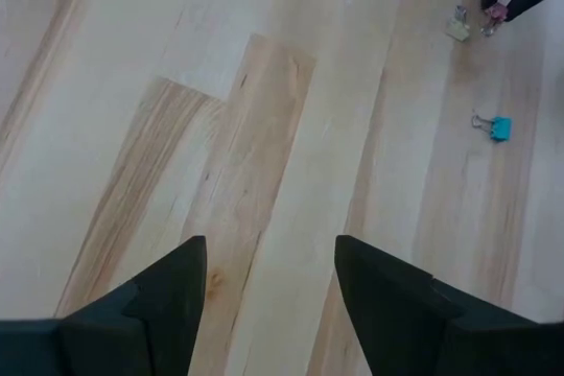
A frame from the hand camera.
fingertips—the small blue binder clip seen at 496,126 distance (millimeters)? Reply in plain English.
Straight-line range from the fingertips to the small blue binder clip seen at 496,126: 210 millimeters.
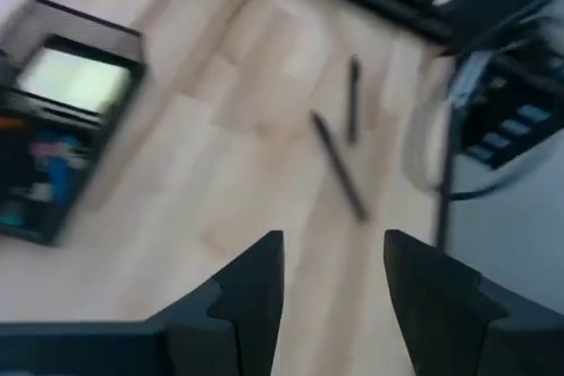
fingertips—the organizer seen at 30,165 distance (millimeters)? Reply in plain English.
Straight-line range from the fingertips to the organizer seen at 30,165: 320 millimeters.
